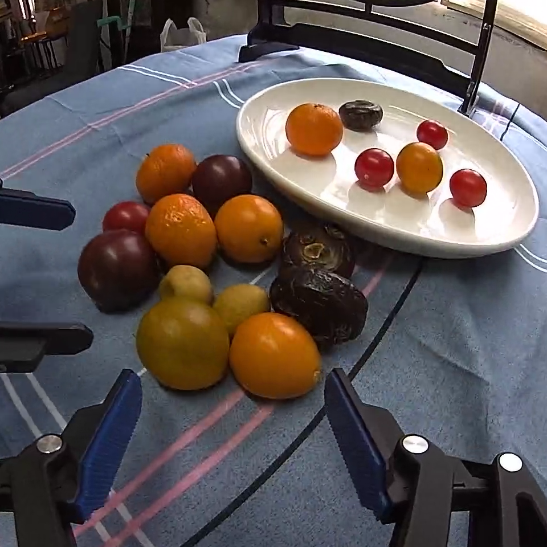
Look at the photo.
If only the right half of the picture were kept, would the part of the white plate at column 464, row 228 be cropped out?
no
If the gripper traveled in a straight line from the camera to each object, which trip would be shorter, the small orange fruit at column 312, row 125 or the dark brown fruit at column 116, row 269?
the dark brown fruit
With +z pointing forward from the camera, does the dark brown fruit at column 116, row 269 have the greater z coordinate compared with the small orange fruit at column 312, row 125?
no
If the frame were rotated by two half-turns, where would the small orange fruit at column 312, row 125 sit relative to the dark brown fruit at column 116, row 269, right or left?
right
